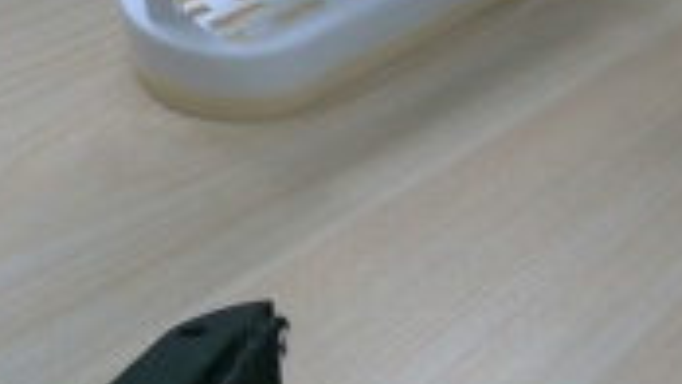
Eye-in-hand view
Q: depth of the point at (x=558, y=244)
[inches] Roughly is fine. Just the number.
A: 9
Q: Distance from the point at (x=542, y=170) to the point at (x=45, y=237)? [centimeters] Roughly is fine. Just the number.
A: 14
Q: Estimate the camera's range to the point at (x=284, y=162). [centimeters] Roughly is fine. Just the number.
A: 26
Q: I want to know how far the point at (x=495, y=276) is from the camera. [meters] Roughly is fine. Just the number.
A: 0.23
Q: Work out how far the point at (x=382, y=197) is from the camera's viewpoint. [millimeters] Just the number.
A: 251
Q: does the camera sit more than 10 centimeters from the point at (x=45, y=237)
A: yes
